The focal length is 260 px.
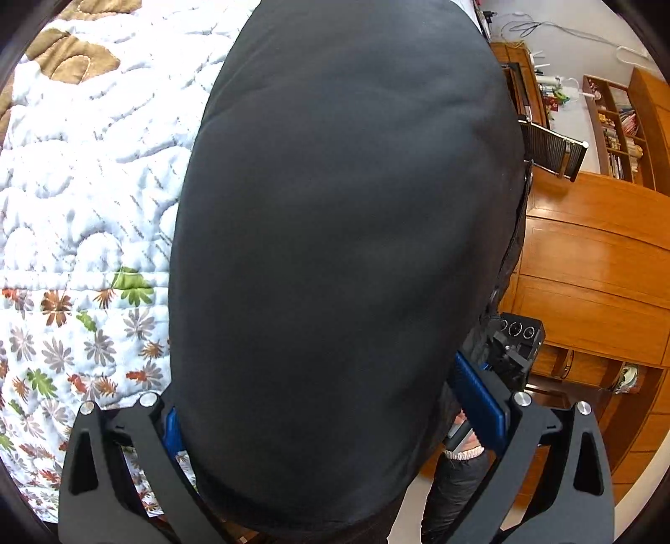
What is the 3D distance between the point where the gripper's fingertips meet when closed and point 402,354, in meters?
0.062

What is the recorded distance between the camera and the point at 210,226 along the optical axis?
64 mm

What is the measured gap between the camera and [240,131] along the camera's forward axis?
0.202 feet

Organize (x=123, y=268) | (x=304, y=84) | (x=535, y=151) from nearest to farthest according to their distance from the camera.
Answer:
(x=304, y=84) → (x=123, y=268) → (x=535, y=151)

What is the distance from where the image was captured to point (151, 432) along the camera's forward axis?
49mm

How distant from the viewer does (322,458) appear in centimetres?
7.0

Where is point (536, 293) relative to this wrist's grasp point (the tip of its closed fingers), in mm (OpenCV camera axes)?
(1170, 64, 1050)

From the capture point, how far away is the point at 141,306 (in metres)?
0.088

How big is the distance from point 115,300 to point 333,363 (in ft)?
0.304

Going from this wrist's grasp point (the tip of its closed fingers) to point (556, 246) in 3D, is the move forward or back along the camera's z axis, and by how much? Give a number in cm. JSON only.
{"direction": "forward", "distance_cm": 96.6}

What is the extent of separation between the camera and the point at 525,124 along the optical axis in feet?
2.746

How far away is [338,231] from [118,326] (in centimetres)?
10.1

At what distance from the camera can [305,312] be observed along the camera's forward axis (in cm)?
6.6

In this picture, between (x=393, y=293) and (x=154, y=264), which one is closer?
(x=393, y=293)

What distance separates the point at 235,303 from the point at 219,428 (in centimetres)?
4.1

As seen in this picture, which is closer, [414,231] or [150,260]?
[414,231]

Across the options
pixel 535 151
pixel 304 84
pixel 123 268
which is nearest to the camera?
pixel 304 84

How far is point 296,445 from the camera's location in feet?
0.222

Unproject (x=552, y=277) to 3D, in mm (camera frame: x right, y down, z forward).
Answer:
(1255, 5, 1117)

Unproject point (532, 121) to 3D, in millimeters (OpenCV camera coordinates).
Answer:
(934, -739, 791)

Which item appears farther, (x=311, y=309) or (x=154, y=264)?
(x=154, y=264)

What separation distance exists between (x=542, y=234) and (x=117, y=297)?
171.1cm

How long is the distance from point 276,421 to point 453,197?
0.083 metres

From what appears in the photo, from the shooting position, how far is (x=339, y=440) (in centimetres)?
7.1

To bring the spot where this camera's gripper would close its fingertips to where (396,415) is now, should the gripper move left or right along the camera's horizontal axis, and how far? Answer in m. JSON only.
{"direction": "right", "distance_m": 0.020}

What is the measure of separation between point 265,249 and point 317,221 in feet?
0.050

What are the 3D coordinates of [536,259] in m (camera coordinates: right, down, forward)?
(1.169, -0.103, 1.184)
